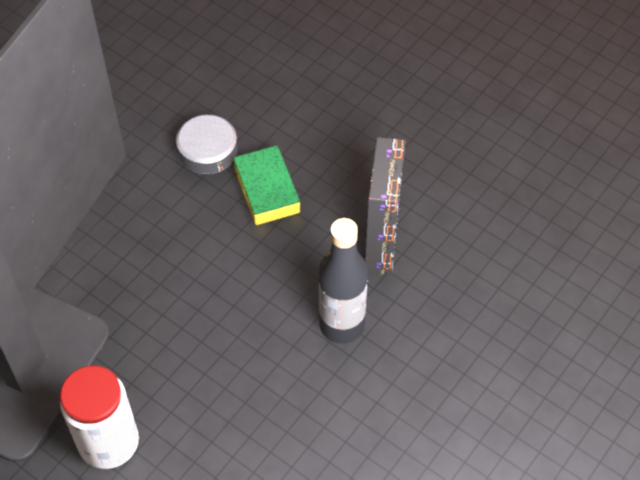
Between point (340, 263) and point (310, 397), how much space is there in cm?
20.5

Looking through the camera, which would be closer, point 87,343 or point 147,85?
point 87,343

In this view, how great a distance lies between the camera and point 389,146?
5.234ft

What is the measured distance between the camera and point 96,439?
58.13 inches

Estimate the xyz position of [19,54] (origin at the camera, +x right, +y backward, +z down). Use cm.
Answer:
(-31.7, -133.0, -19.5)

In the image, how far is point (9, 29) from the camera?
193.9cm

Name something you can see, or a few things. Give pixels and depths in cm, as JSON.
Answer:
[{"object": "jar", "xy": [99, 416], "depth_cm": 143.9}, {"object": "sponge", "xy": [266, 185], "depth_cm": 174.6}]

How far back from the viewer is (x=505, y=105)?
185.7cm

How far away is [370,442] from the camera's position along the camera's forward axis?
1576mm

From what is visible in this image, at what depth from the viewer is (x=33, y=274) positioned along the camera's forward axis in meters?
1.562

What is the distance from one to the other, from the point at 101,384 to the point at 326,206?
455 mm

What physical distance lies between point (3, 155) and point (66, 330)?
34.2 cm

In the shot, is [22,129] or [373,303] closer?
[22,129]

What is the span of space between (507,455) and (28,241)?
2.107ft

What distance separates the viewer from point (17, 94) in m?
1.358

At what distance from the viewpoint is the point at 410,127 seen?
1836 millimetres

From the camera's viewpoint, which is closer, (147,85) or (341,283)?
(341,283)

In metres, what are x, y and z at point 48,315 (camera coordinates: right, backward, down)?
(-0.357, -1.662, 0.099)
